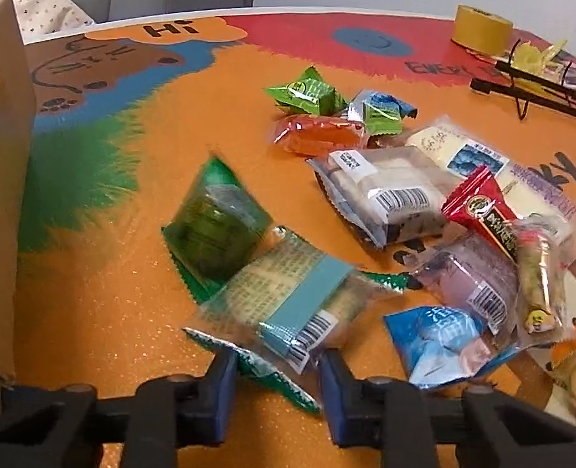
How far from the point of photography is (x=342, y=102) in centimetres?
32.2

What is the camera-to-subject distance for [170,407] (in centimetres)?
8.8

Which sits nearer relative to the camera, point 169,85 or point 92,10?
point 169,85

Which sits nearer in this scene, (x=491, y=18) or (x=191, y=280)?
(x=191, y=280)

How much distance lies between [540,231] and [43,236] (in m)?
0.244

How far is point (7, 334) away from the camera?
13.6 centimetres

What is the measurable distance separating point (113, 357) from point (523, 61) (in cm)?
53.7

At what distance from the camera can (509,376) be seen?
7.23 inches

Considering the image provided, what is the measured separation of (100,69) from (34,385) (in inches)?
11.46

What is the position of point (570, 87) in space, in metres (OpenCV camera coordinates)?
(0.378, -0.199, 0.514)

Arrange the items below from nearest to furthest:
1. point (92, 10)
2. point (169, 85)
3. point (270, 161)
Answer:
point (270, 161) < point (169, 85) < point (92, 10)

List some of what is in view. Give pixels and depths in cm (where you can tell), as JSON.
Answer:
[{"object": "green-edged clear cracker packet", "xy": [285, 307]}, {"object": "yellow tape roll", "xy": [481, 29], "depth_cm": 52.3}, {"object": "blue packet", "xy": [441, 341], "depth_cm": 15.5}, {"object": "black wire rack", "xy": [565, 96]}]

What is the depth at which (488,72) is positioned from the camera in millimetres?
489

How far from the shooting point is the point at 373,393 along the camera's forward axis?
4.22 inches

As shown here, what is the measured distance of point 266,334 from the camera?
0.518 feet

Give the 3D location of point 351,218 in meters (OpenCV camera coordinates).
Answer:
(0.031, -0.008, 0.225)

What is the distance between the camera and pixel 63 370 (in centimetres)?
15.8

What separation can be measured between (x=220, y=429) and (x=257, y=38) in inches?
16.80
